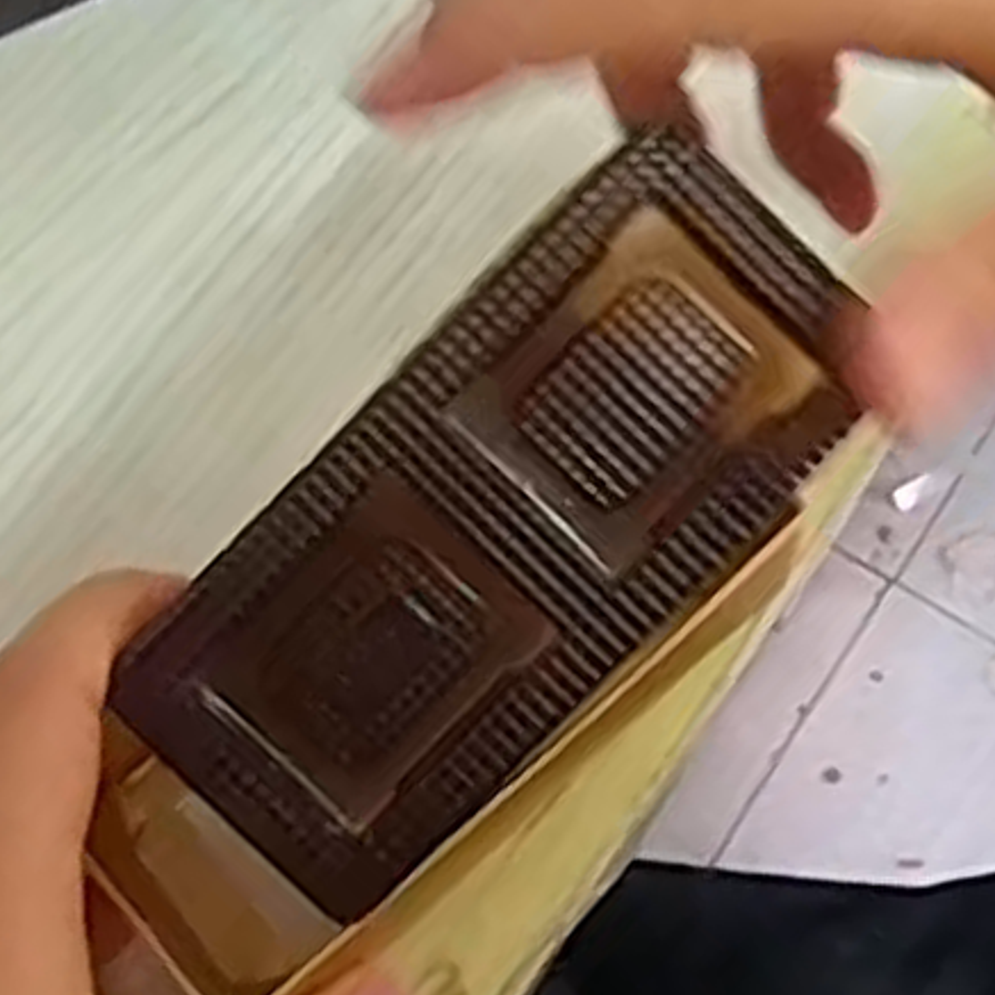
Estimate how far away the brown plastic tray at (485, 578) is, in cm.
21.8
